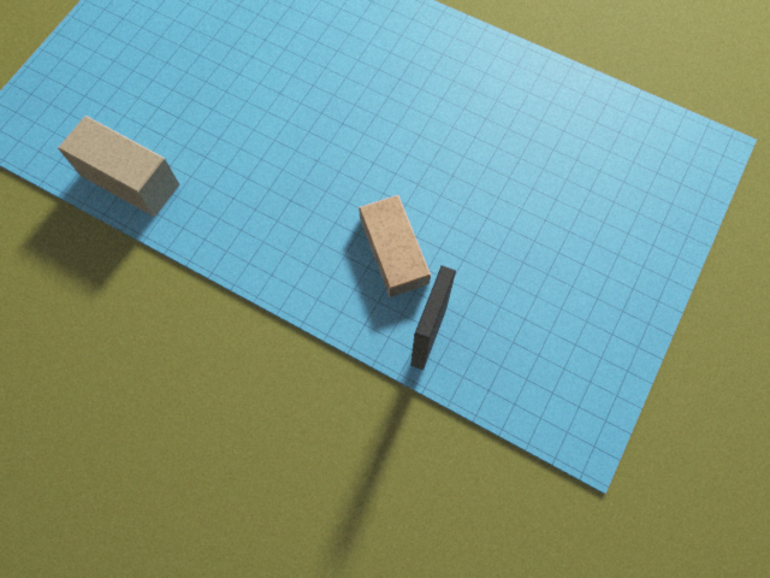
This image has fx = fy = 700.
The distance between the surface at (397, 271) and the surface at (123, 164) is 7 inches.
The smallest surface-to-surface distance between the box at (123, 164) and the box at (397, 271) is 5 inches.
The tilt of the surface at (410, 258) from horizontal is 0°.
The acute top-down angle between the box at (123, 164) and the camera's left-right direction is 30°.
